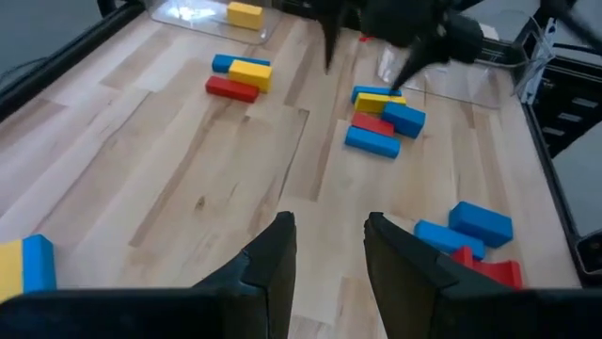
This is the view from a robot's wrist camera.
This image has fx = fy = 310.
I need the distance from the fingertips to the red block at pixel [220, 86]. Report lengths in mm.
395

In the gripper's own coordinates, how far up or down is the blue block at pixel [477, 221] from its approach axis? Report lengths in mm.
down 116

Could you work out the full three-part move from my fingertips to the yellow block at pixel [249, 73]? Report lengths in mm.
left 92; up 38; forward 380

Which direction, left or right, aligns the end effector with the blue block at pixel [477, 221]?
right

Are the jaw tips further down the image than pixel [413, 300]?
no

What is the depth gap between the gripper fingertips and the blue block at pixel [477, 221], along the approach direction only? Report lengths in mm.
211

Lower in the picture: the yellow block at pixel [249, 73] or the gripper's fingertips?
the gripper's fingertips

